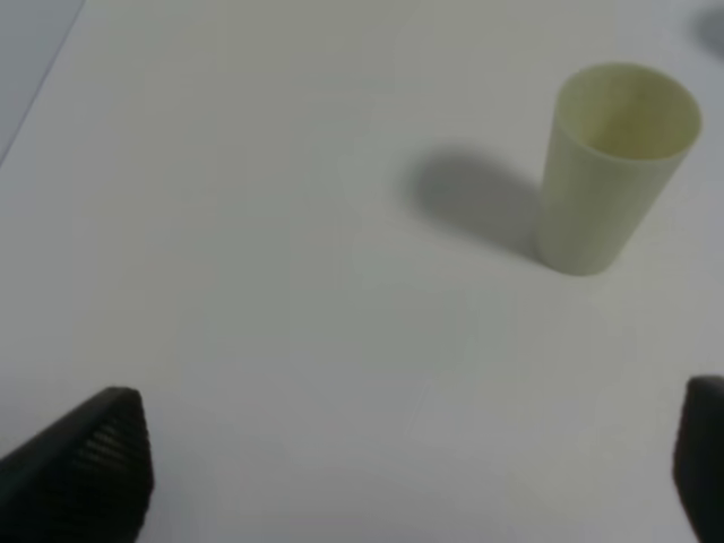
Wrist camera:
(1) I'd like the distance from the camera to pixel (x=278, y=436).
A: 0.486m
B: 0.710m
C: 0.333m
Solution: C
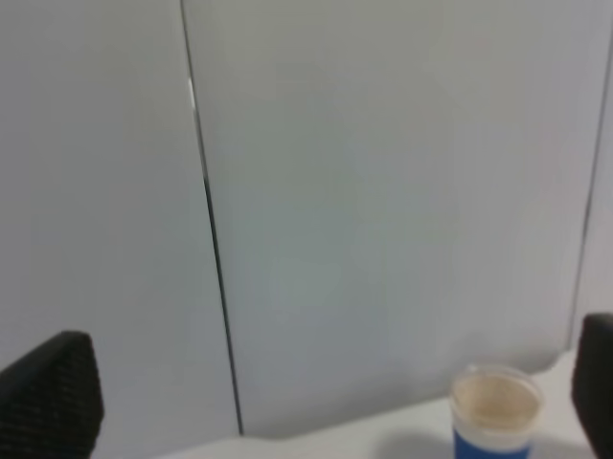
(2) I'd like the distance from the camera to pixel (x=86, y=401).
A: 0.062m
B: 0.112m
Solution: B
